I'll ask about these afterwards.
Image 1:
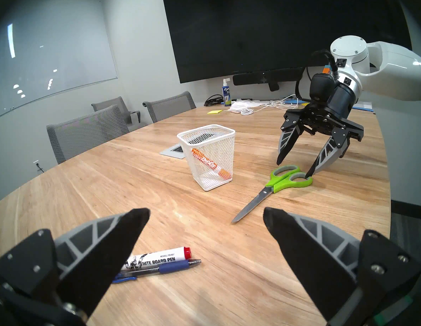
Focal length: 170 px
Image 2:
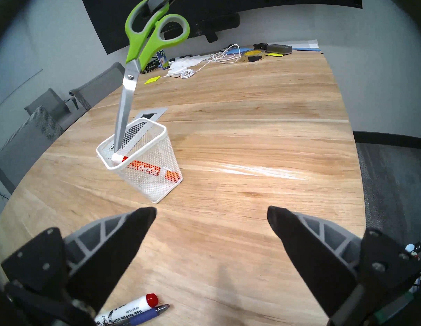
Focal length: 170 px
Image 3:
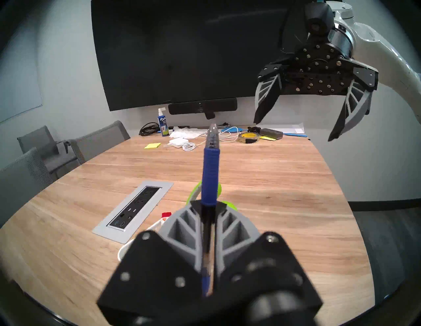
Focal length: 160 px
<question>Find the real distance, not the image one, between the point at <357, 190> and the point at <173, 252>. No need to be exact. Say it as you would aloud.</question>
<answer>one hundred sixty centimetres</answer>
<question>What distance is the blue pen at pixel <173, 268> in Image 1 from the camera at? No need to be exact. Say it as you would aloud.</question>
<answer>twenty-one centimetres</answer>
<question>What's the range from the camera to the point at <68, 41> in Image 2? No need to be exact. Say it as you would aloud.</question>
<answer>one hundred twenty-four centimetres</answer>
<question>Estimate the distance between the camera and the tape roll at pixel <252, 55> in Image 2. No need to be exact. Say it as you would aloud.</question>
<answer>seventy-one centimetres</answer>
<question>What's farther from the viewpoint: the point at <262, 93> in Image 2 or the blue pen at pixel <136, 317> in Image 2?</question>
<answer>the point at <262, 93> in Image 2</answer>
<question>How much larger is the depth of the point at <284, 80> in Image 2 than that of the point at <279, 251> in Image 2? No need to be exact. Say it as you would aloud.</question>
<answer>thirty-one centimetres</answer>
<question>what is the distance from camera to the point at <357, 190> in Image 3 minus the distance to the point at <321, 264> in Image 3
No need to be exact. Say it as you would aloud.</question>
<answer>eighty-seven centimetres</answer>
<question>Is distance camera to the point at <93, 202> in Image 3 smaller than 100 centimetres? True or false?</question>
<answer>true</answer>
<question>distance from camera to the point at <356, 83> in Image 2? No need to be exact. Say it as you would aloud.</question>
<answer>eighty-nine centimetres</answer>
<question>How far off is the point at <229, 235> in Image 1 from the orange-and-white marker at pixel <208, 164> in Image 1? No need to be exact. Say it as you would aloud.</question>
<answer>thirteen centimetres</answer>
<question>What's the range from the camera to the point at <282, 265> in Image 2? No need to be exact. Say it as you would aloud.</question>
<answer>eighteen centimetres</answer>
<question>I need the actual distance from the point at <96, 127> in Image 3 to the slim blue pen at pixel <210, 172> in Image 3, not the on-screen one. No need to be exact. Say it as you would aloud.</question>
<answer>one hundred eighty-five centimetres</answer>
